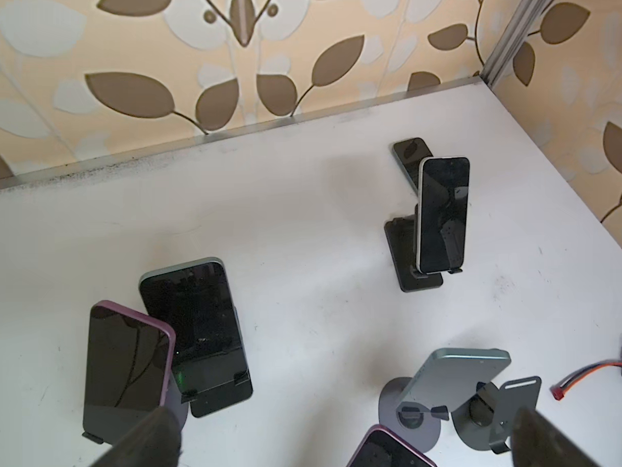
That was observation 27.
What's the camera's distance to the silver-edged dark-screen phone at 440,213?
433 millimetres
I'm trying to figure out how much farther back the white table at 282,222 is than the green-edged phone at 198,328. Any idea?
196 millimetres
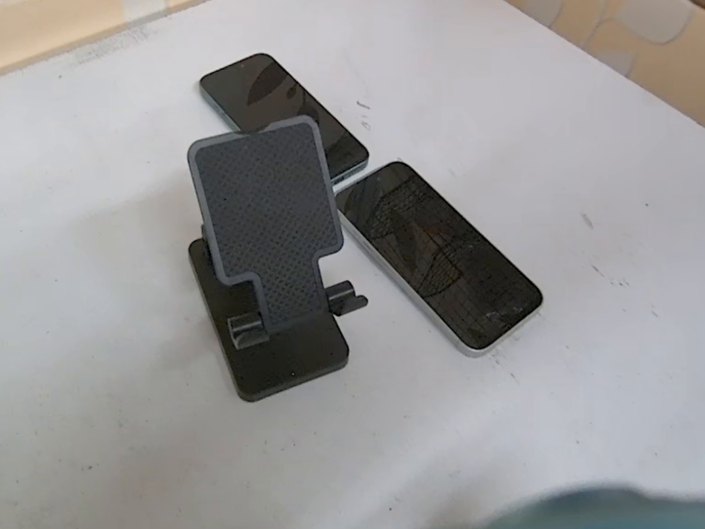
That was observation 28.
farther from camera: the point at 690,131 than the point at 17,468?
yes
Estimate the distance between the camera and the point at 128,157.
446 millimetres
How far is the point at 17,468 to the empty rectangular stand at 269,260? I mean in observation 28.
166 millimetres
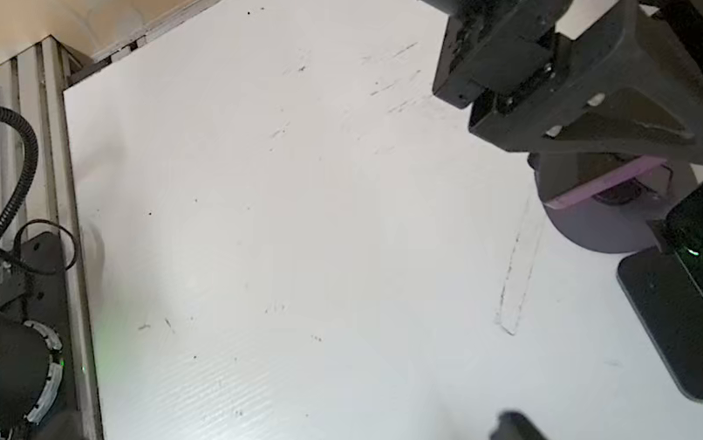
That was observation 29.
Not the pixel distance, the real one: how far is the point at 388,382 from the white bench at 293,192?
132 millimetres
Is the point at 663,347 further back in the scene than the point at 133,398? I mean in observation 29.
no
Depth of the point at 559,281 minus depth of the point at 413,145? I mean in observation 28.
-65 millimetres
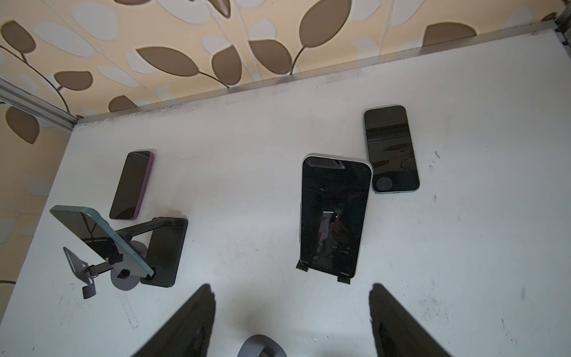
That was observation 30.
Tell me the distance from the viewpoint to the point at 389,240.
320 millimetres
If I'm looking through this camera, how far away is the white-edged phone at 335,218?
238 millimetres
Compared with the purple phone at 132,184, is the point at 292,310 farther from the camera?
no
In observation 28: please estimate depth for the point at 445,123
507 millimetres
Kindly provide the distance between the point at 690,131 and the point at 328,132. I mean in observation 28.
306 millimetres
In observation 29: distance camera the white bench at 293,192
417 millimetres
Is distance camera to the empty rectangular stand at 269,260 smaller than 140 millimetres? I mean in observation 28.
no
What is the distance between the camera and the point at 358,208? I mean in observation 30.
224 millimetres
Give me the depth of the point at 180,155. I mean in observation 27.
579 millimetres
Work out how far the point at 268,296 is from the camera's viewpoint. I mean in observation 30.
339 millimetres
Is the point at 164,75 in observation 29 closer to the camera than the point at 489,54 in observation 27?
yes
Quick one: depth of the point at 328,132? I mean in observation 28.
472 millimetres
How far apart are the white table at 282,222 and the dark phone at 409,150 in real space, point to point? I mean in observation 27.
277 millimetres
